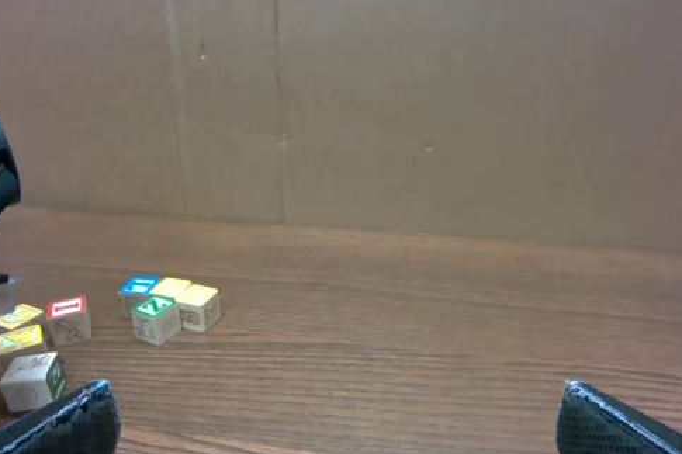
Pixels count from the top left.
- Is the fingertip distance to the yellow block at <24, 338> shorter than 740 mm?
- Yep
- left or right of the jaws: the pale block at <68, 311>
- Left, I think.
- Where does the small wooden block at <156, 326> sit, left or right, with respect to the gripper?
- I'd say left.
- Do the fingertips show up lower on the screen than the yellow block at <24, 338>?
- Yep.
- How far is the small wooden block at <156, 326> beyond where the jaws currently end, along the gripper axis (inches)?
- Looks like 10.1 in.
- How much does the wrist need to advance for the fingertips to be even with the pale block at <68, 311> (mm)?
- About 262 mm along the axis.
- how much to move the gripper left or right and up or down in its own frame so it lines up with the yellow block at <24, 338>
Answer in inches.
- Shift 9.9 in to the left and 6.1 in down.
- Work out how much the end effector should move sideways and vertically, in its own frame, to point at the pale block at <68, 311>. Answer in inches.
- Aligning the claw with the pale block at <68, 311> in the tool frame takes 9.3 in to the left and 6.0 in down.
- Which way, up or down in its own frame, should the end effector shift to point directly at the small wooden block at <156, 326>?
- You'd move down.
